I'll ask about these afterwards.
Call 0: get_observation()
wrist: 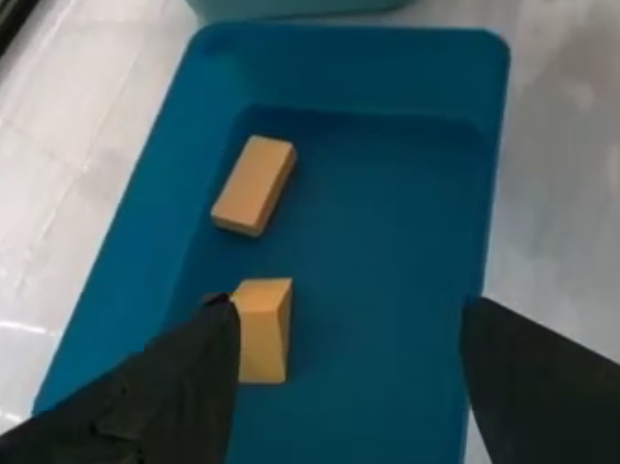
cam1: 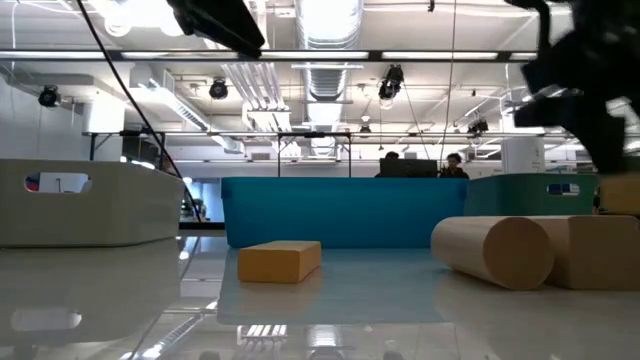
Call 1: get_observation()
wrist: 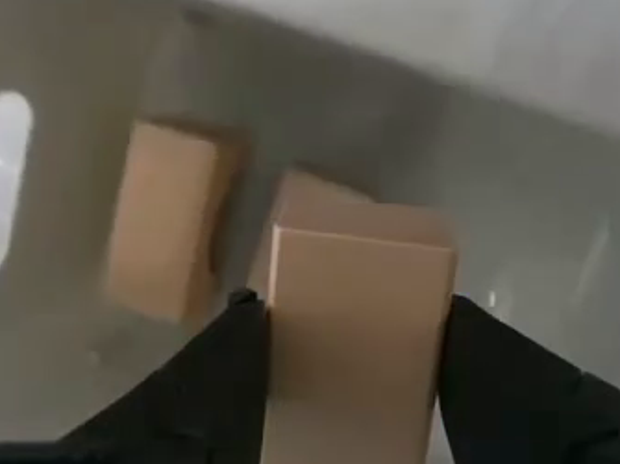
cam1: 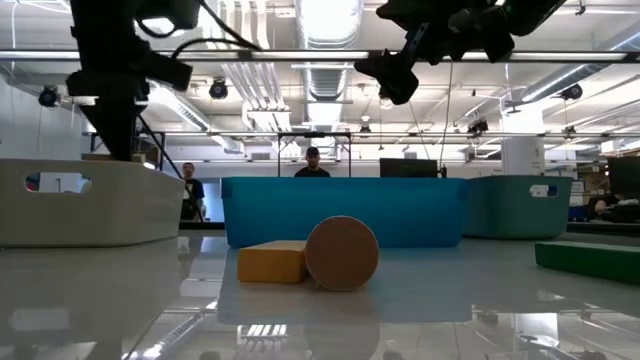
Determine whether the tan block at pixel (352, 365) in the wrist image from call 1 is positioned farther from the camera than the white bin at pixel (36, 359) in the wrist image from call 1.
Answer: no
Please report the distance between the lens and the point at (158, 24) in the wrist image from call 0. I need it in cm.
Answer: 47.4 centimeters
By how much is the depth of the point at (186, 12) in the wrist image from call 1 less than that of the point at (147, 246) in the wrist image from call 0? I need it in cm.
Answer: 13.6 centimeters
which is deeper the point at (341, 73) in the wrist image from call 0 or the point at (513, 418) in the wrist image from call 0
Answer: the point at (341, 73) in the wrist image from call 0
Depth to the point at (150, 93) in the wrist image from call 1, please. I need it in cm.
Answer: 21.0 centimeters
